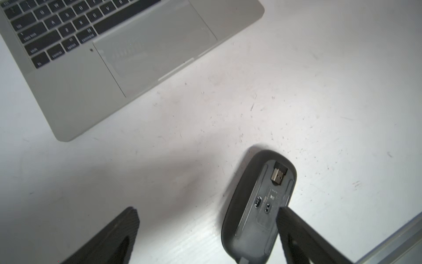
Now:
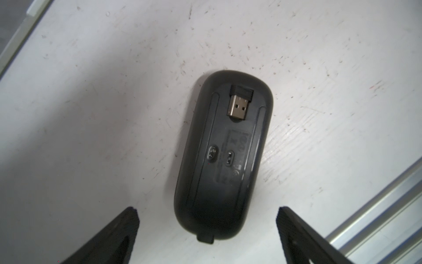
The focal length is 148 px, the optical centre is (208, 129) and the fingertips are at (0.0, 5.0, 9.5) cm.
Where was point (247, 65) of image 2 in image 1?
[281, 148]
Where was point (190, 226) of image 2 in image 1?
[233, 251]
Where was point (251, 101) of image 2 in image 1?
[285, 175]
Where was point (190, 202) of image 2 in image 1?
[238, 231]
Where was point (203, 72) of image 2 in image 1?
[253, 144]
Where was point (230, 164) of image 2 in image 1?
[267, 212]
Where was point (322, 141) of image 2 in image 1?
[321, 212]
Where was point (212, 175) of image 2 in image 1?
[255, 216]
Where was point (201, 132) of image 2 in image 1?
[253, 185]
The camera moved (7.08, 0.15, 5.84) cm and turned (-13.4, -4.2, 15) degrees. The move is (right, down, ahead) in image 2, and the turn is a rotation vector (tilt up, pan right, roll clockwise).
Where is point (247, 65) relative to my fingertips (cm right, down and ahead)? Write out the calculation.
In image 1: (281, 148)
Lens distortion: small
With the camera's turn undone = (281, 148) rotated by (13.4, 4.2, -15) degrees = (294, 92)
Parallax in x = 294 - 247 = 47 px
Pixels from centre = 294 - 208 = 86 px
Depth = (focal length × move right - pixels from centre × move ahead) / parallax = (148 × 7.08 - 86 × 5.84) / 47 = (1047.84 - 502.24) / 47 = 545.6 / 47 = 11.6 cm
Right of the camera ≈ 3.1 cm
Down from the camera ≈ -4.7 cm
Offset = (right, down, depth) - fingertips = (3.1, -4.7, 11.6) - (0.0, 5.0, 9.5) = (3.1, -9.7, 2.1) cm
Between the fingers? no
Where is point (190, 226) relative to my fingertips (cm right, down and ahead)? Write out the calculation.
In image 1: (233, 251)
Lens distortion: small
With the camera's turn undone = (233, 251) rotated by (13.4, 4.2, -15) degrees = (263, 193)
Parallax in x = 263 - 190 = 73 px
Pixels from centre = 263 - 208 = 55 px
Depth = (focal length × move right - pixels from centre × move ahead) / parallax = (148 × 7.08 - 55 × 5.84) / 73 = (1047.84 - 321.2) / 73 = 726.64 / 73 = 10.0 cm
Right of the camera ≈ -1.2 cm
Down from the camera ≈ 6.2 cm
Offset = (right, down, depth) - fingertips = (-1.2, 6.2, 10.0) - (0.0, 5.0, 9.5) = (-1.2, 1.2, 0.5) cm
Between the fingers? maybe
